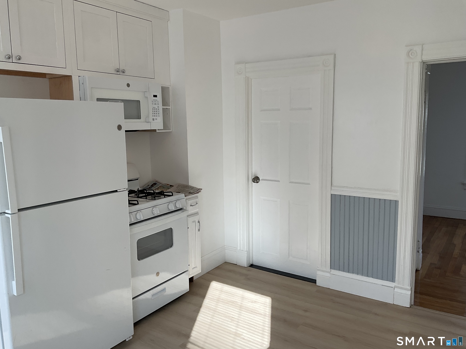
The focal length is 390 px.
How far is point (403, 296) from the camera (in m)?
3.260
